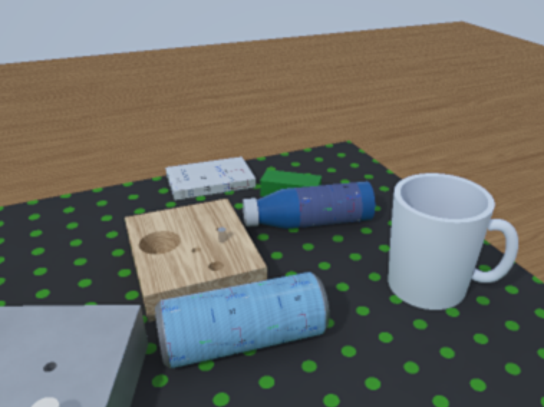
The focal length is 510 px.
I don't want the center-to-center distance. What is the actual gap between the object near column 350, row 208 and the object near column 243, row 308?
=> Approx. 0.114m
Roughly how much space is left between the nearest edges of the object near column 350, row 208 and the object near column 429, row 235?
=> Approx. 0.068m
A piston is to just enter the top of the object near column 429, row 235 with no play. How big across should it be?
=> Approx. 0.076m
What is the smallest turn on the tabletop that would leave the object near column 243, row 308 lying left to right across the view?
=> Approx. 15°
